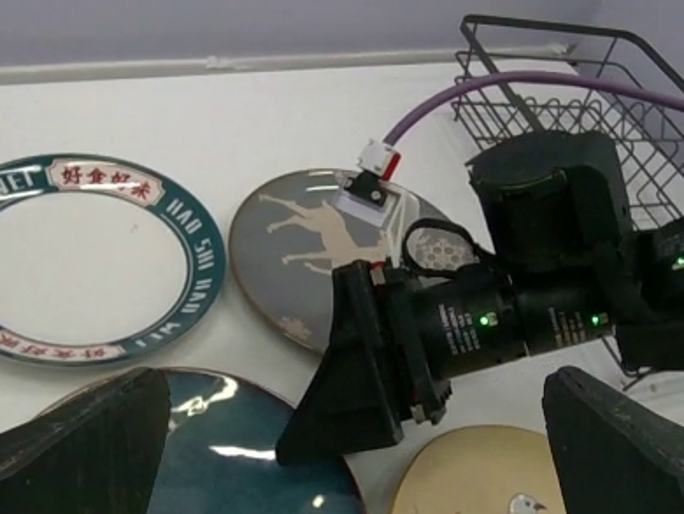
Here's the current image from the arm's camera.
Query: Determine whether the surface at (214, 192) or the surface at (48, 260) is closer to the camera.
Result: The surface at (48, 260), I think.
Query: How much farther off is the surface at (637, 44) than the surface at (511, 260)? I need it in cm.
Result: by 51.7 cm
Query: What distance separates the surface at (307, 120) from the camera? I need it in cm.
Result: Its depth is about 69.8 cm.
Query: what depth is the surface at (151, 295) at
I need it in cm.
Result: Around 50.0 cm.
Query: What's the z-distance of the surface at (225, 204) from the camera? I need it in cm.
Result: Approximately 58.4 cm.
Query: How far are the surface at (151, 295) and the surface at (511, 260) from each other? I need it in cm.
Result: Best guess: 27.6 cm.
